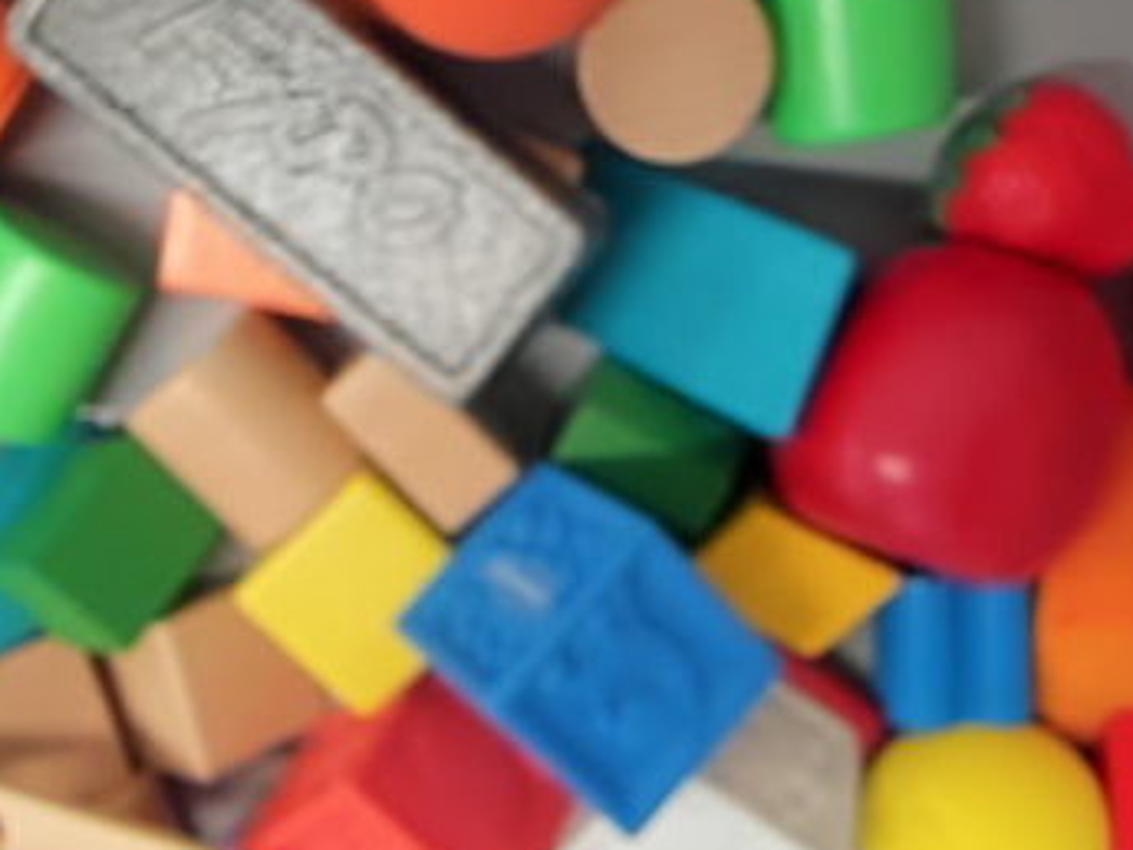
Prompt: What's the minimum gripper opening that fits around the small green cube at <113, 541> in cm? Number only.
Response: 5

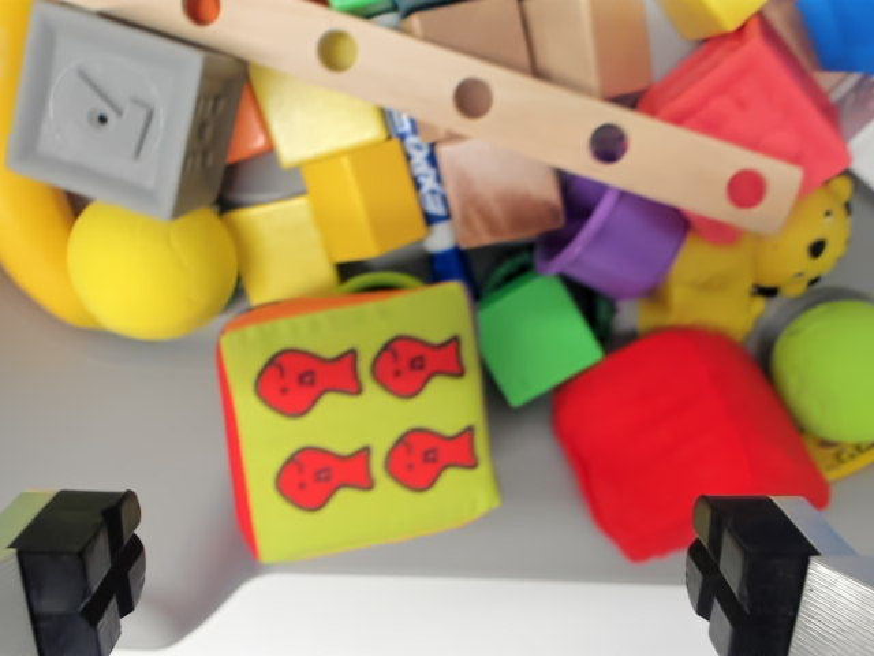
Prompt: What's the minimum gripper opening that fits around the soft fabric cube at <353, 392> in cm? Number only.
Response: 8

